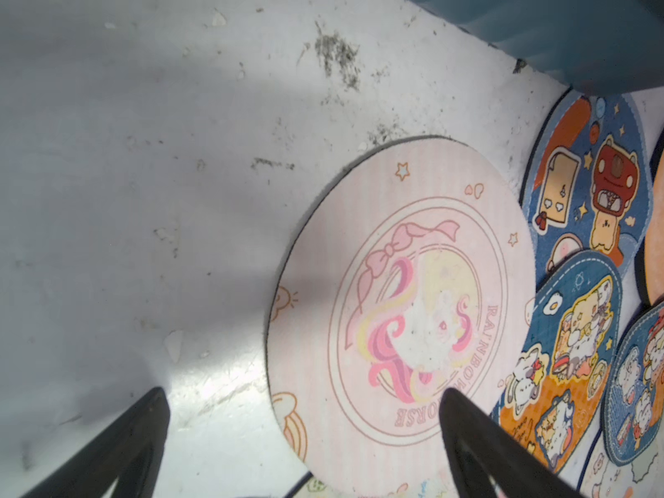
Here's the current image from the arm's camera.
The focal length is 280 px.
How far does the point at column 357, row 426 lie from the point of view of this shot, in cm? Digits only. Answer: 14.1
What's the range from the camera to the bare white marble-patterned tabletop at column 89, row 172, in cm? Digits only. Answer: 7.6
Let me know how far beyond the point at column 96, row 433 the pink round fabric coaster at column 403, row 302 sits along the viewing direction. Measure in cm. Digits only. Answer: 5.9
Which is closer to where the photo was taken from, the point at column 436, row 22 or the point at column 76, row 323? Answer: point at column 76, row 323
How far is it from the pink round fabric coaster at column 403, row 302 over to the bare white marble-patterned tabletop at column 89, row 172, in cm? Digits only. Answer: 13.5
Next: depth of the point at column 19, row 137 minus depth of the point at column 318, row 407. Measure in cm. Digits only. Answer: -6.0
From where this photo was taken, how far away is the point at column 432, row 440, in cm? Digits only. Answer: 17.1
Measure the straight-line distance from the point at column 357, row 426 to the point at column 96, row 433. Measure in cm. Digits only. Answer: 10.8
